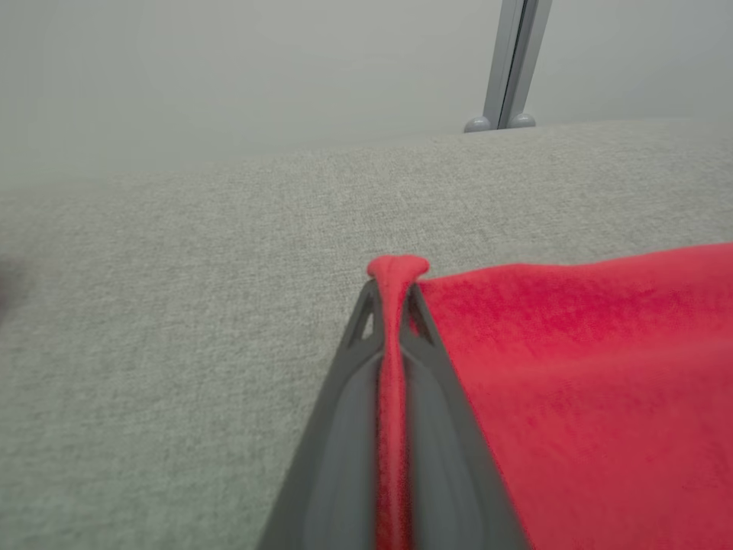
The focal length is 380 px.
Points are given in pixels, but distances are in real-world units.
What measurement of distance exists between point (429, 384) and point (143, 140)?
56.1cm

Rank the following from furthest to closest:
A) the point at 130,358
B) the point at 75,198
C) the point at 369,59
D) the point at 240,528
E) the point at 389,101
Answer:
the point at 389,101, the point at 369,59, the point at 75,198, the point at 130,358, the point at 240,528

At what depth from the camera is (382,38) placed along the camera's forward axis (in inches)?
17.27

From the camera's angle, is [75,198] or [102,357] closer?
[102,357]

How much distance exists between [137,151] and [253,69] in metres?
0.196

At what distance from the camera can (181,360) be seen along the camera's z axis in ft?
0.411

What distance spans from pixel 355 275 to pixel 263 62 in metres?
0.412

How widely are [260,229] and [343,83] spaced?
377 mm

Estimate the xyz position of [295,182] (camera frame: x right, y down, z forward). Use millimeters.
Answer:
(-37, -50, 203)

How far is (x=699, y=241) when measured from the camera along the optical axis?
0.142 m

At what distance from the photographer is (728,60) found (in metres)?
0.488

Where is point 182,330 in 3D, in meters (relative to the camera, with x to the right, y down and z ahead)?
(-0.063, 0.019, 0.134)

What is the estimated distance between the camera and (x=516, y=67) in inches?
19.22

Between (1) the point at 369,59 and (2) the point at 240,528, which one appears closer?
(2) the point at 240,528

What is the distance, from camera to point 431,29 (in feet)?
1.429

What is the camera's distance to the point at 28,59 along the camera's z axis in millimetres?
417

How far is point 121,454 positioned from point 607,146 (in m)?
0.269

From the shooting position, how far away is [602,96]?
0.518 metres

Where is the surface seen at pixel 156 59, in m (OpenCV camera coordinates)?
(-0.240, -0.247, 0.434)

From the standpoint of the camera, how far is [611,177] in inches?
7.24

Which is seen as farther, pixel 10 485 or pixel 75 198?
pixel 75 198

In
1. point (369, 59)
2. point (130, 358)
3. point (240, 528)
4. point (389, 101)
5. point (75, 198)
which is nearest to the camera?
point (240, 528)
